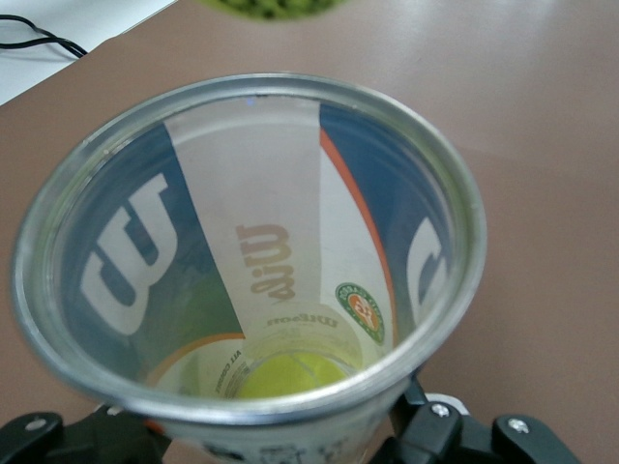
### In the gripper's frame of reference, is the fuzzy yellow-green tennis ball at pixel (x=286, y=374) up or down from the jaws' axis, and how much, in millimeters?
25 mm down

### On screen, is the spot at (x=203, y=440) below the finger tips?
yes

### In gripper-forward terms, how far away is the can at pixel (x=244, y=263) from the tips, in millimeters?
27 mm

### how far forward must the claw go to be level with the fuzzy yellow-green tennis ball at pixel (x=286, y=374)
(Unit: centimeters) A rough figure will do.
6 cm

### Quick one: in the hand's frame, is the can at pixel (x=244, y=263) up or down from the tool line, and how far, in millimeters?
46 mm up

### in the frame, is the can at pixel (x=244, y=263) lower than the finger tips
no

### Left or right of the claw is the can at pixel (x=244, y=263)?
left

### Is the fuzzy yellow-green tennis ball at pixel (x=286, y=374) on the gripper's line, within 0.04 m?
yes

